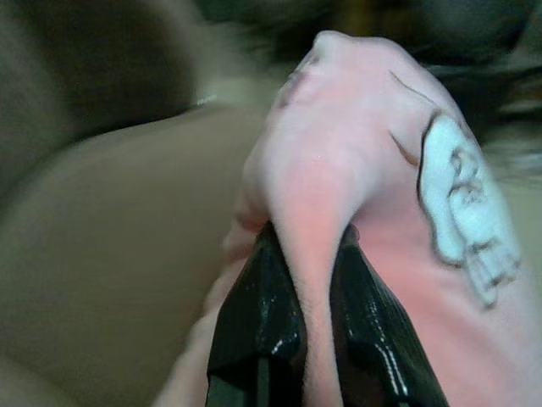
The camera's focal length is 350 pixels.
[request] Would you say point (409,236) or point (259,292) is farther from the camera?
[reply] point (409,236)
[request] Does point (386,129) lie beyond 7.7 in of the camera?
[reply] No
[request] Camera-to-point (495,284) range (inches)? Digits only.
[reply] 5.3
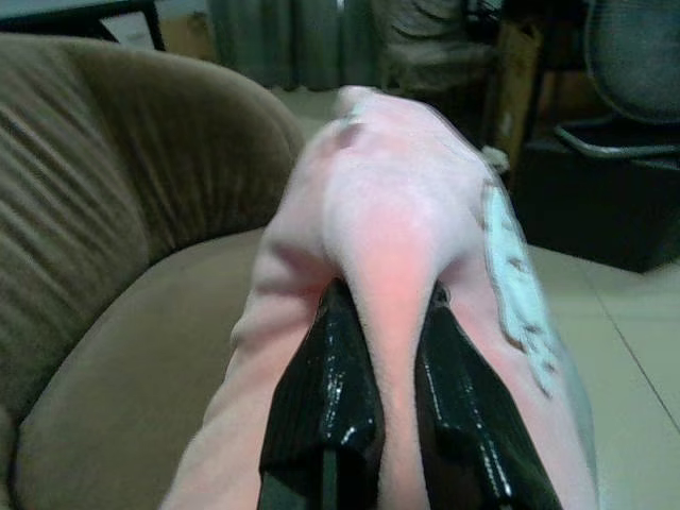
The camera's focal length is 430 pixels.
[request] Would you say point (440,374) or point (133,118) is farther from the camera?
[reply] point (133,118)
[request] Does point (188,131) lie beyond 40 in of the camera?
[reply] No
[request] Camera-to-point (660,147) range (inches)? Digits only.
[reply] 39.8
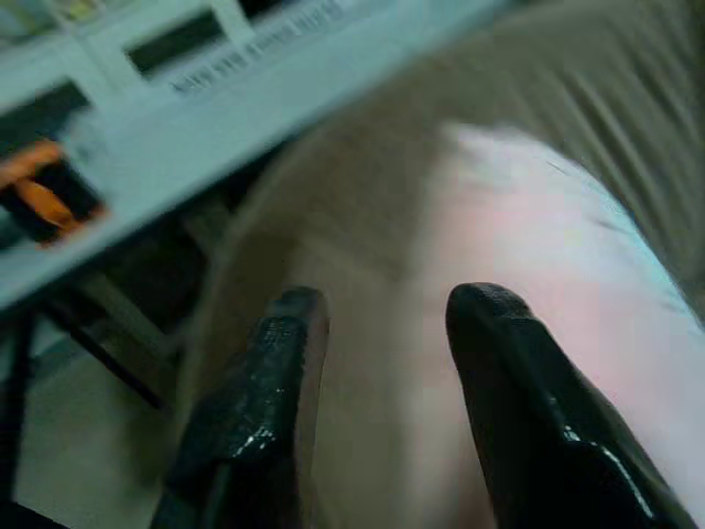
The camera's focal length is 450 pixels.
[request] Would you say point (377,268) or point (98,31) is farther from the camera?
[reply] point (98,31)
[request] Does point (313,170) lie beyond 7.3 in of the camera?
[reply] Yes
[request] Camera-to-point (462,149) range (inches)? Digits only.
[reply] 16.0
